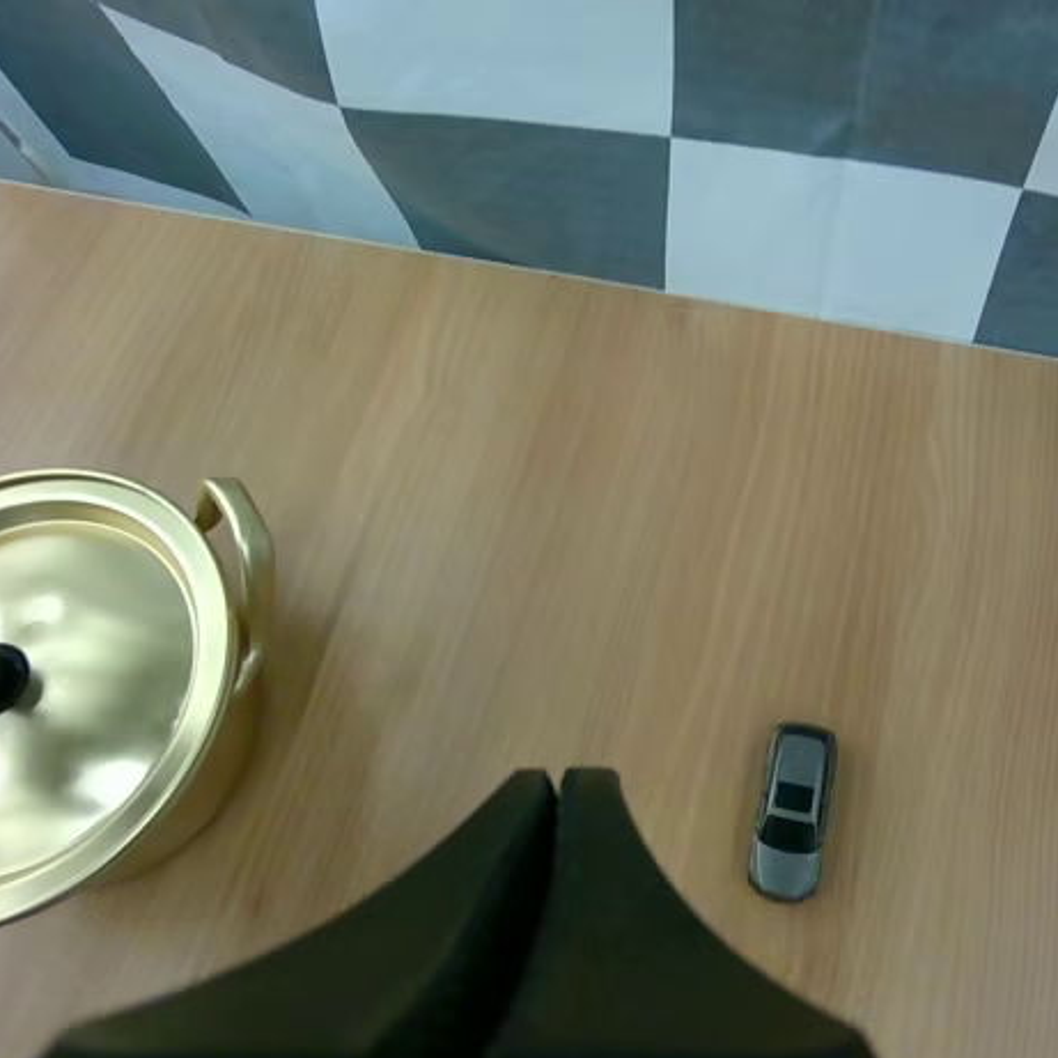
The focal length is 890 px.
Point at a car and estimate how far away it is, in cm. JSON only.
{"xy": [786, 850], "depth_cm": 33.0}
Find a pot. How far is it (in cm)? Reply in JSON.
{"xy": [92, 643], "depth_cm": 32.3}
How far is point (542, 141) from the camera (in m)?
0.413
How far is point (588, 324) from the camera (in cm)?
44.8
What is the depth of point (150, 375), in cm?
45.1
